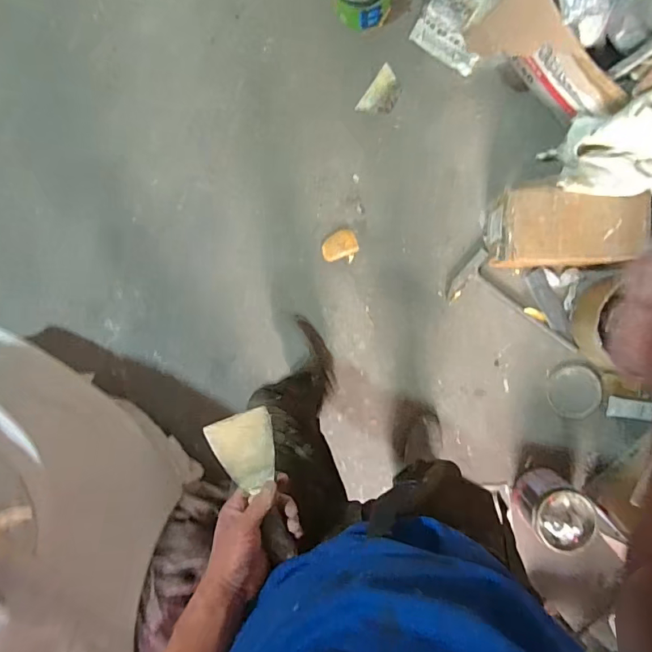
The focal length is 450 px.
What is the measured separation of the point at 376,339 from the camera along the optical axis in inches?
49.68

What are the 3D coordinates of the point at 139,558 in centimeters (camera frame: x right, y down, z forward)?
(-35.8, 44.7, 86.0)

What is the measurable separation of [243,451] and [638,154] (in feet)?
3.20

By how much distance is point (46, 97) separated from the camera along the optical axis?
4.336ft

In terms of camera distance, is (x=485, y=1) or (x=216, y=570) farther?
(x=485, y=1)

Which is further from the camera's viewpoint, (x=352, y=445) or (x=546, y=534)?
(x=352, y=445)

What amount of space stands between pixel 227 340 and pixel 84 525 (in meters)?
0.65

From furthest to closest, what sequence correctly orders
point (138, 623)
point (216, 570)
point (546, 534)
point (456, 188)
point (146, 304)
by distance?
1. point (146, 304)
2. point (456, 188)
3. point (546, 534)
4. point (138, 623)
5. point (216, 570)

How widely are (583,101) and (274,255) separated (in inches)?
31.66

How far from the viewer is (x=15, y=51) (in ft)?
4.19

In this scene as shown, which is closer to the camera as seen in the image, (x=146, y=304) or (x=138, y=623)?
(x=138, y=623)

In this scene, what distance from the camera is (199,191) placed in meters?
1.29

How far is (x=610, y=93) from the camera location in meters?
0.93

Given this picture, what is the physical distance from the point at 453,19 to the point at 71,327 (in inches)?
53.69

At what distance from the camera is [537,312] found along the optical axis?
3.919ft

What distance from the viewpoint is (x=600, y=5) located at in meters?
0.84

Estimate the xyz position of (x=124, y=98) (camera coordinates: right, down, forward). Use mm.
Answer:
(-582, -657, 1322)

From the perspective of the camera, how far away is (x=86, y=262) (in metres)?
1.37

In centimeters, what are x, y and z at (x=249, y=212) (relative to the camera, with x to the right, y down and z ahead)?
(-21.4, -31.4, 126.7)

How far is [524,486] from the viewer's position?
1161 millimetres

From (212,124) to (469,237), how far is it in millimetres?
771

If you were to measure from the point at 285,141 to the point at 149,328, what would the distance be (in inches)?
25.90

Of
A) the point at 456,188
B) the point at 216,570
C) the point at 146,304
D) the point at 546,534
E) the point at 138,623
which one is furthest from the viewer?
the point at 146,304
